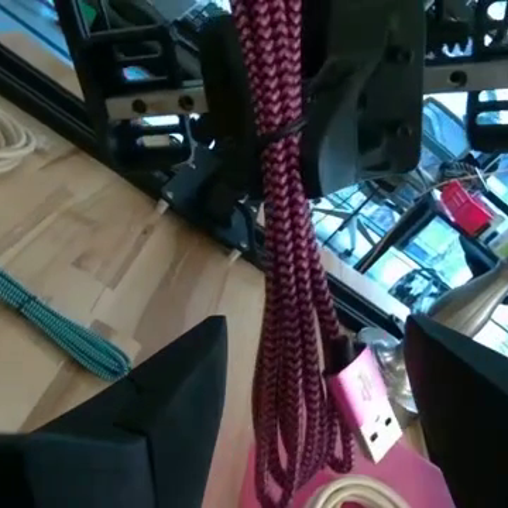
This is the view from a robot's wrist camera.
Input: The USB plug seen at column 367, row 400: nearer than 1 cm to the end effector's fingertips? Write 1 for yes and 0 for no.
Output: 0
